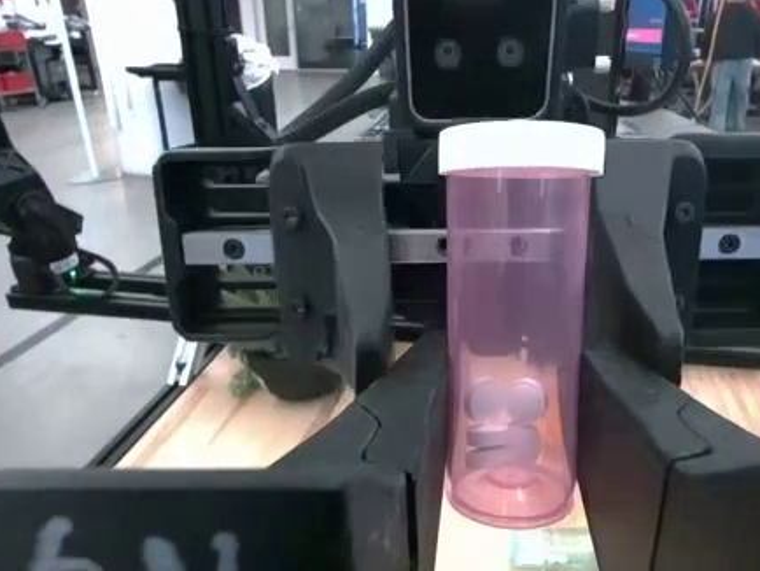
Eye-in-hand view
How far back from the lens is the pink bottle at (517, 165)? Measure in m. 0.082 metres
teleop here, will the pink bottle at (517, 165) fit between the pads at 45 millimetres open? Yes
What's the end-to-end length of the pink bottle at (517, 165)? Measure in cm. 6.3 centimetres
